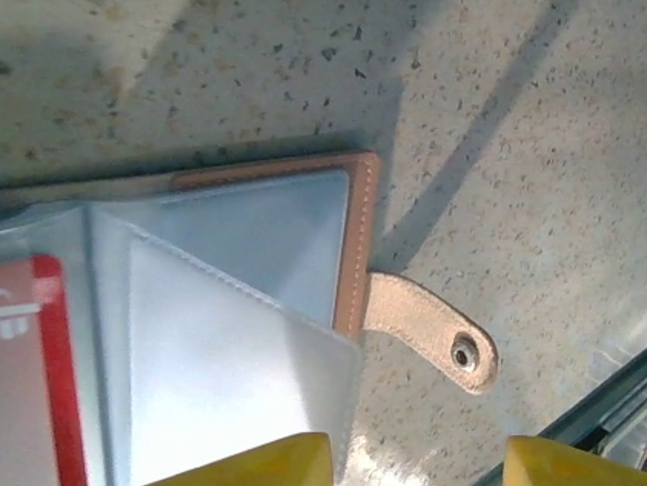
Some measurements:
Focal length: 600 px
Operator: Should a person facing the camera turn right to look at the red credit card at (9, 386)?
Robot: yes
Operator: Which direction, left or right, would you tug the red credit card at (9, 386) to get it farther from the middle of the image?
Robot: left
